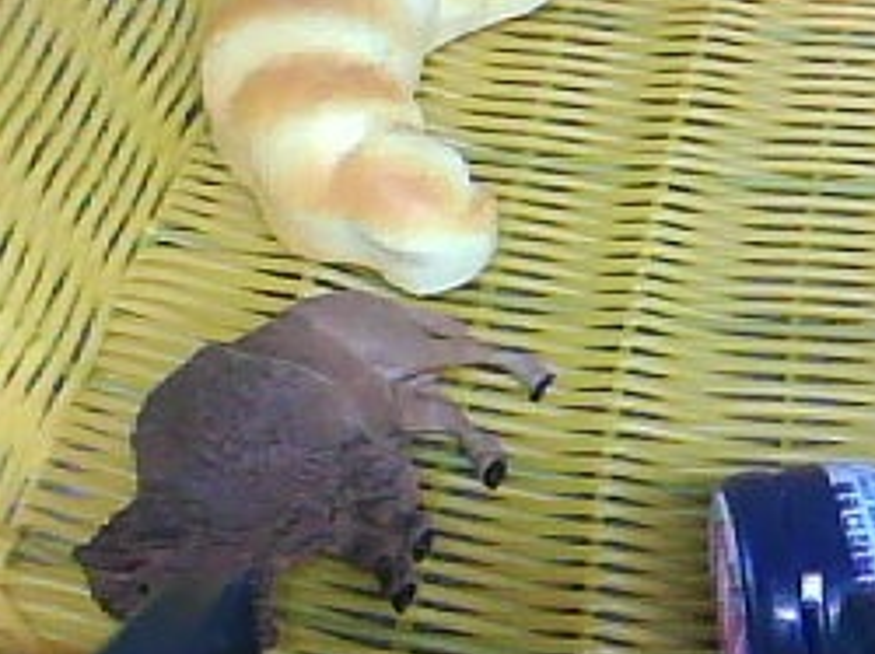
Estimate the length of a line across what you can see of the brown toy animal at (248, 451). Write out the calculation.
Actual span ≈ 5.9 cm
Edge pixels: (144, 404), (431, 534)
Span in pixels = √((431 − 144)² + (534 − 404)²) = 315 px
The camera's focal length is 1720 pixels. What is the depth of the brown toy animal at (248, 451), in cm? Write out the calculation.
Depth = focal length × actual span / span in pixels = 1720 × 5.9 / 315 = 32.2 cm
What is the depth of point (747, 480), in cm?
30.0
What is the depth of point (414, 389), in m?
0.340
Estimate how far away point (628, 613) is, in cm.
32.4
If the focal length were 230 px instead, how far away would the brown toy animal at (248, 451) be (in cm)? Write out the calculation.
Depth = focal length × actual span / span in pixels = 230 × 5.9 / 315 = 4.3 cm
